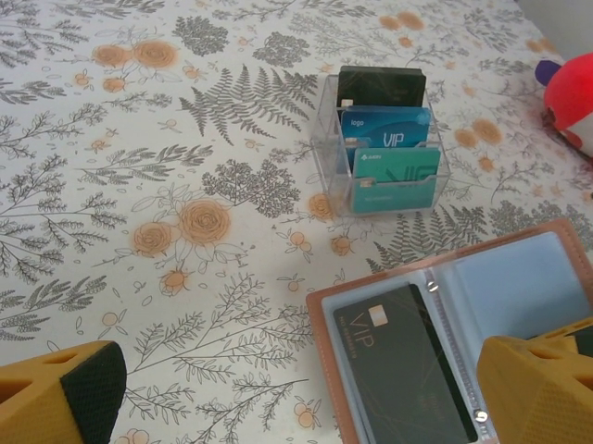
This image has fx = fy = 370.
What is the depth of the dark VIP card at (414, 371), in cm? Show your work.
Real size ≈ 5.3 cm
Endpoints: (360, 394), (446, 359)
Apparent size = √((446 - 360)² + (394 - 359)²) = 93 px
Distance from the camera = focal length × real size / apparent size = 370 × 5.3 / 93 = 21.1 cm
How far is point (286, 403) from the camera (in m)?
0.250
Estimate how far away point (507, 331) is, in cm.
19.2
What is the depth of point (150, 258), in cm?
27.2
